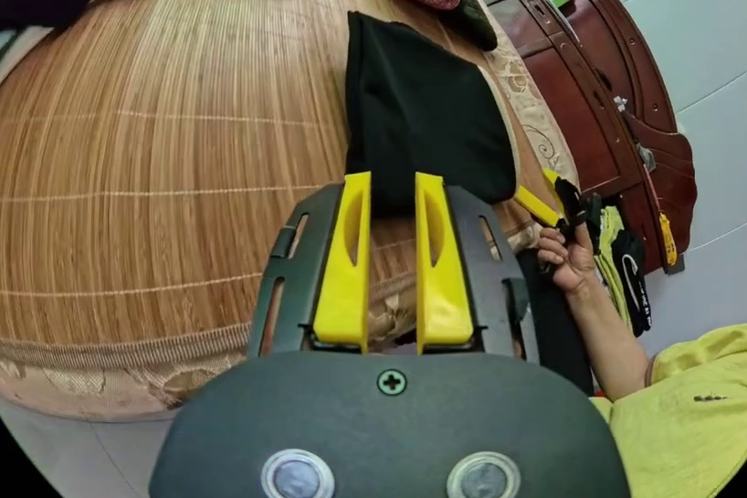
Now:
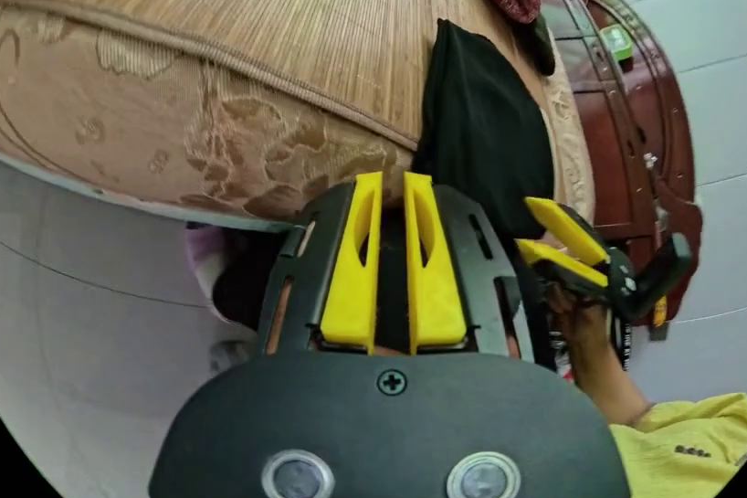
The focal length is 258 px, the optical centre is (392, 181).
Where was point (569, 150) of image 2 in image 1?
[535, 124]
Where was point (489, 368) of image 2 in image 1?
on the gripper
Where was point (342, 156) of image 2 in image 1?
hidden
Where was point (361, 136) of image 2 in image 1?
hidden
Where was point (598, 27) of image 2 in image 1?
out of view
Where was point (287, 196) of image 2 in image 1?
hidden
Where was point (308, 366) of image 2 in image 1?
on the gripper
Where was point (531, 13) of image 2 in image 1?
out of view
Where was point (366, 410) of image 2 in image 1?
on the gripper
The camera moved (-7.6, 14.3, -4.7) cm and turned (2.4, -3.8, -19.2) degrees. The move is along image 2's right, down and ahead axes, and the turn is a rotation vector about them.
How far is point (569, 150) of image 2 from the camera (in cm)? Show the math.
Match in image 1: (535, 124)
Lens distortion: too large to triangulate
Depth by eye ≈ 85.3 cm
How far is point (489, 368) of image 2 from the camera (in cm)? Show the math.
Match in image 1: it moves with the camera, so can't triangulate
Depth by eye ≈ 4.8 cm
